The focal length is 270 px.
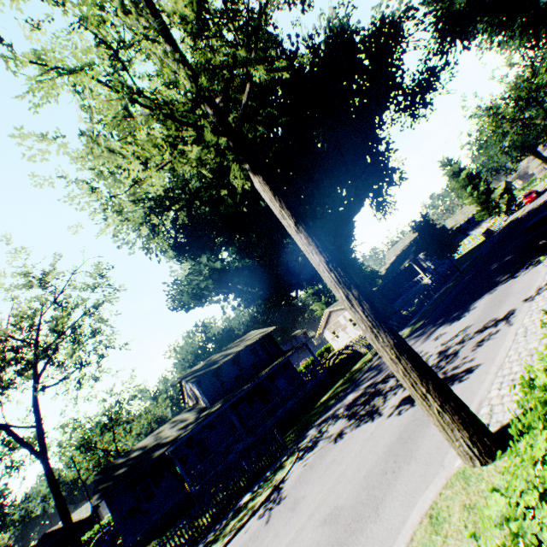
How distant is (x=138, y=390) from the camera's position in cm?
5656

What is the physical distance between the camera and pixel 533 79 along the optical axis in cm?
3459

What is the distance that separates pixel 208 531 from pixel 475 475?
13668 millimetres

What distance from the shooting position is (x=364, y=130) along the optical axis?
26.6 m

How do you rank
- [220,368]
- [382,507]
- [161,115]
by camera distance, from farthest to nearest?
[220,368] > [161,115] > [382,507]

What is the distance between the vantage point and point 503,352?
29.9ft

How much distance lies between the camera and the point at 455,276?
30.4 m

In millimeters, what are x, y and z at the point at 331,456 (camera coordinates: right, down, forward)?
(2390, 7593, 11328)

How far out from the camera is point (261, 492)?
13.0 metres

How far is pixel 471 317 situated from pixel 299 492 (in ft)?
39.5

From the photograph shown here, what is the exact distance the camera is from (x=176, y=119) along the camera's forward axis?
7.74 meters

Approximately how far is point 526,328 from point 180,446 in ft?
87.1

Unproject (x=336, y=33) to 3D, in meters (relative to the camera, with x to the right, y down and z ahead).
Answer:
(5.36, -20.46, 23.34)

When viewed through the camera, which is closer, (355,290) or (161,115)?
(355,290)

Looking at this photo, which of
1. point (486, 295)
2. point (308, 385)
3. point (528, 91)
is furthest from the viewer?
point (528, 91)

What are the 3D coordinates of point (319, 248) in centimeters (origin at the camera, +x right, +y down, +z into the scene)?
(122, -67, 731)

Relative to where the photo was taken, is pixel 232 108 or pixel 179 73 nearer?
pixel 179 73

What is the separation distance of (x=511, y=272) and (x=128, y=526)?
1279 inches

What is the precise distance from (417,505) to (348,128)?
2824cm

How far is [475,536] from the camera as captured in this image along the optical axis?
2.12 meters

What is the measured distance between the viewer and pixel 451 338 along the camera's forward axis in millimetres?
13922

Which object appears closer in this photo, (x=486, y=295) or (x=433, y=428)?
(x=433, y=428)

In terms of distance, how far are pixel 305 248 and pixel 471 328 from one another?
10854 mm
